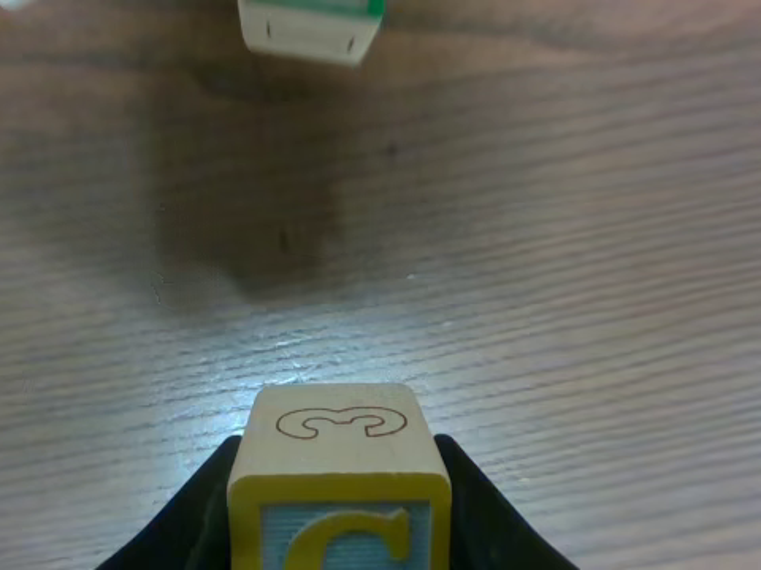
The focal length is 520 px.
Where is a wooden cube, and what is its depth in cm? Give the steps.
Location: (338, 482)
Edge pixels: (230, 477), (447, 477)
Apparent size = 447 - 230 = 217 px
True size ~ 2.8 cm
Depth = focal length * true size / apparent size = 520 * 2.8 / 217 = 6.7 cm
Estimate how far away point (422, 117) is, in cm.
13.9
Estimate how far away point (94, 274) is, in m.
0.136
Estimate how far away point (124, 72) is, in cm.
12.9
